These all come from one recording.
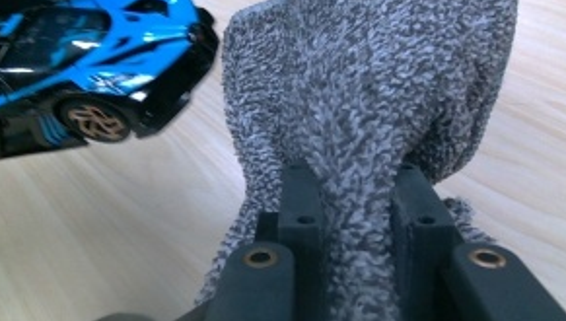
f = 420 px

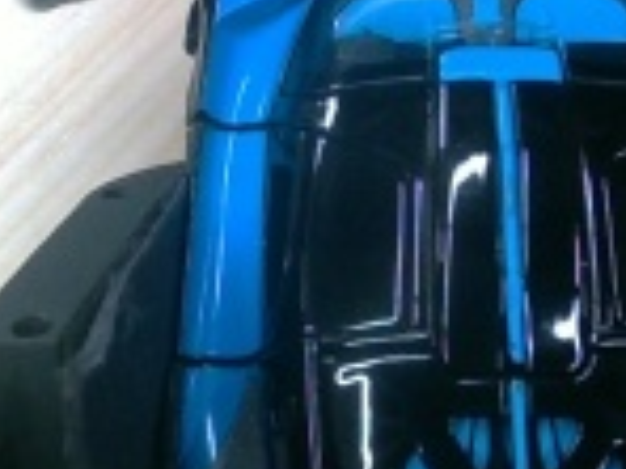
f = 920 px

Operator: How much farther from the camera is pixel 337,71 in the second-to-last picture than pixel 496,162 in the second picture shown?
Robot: 0.021 m
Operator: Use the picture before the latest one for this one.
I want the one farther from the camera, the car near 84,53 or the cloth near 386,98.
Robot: the car
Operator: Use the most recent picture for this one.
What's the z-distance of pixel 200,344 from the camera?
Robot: 0.081 m
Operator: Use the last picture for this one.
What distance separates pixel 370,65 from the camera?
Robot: 0.084 m
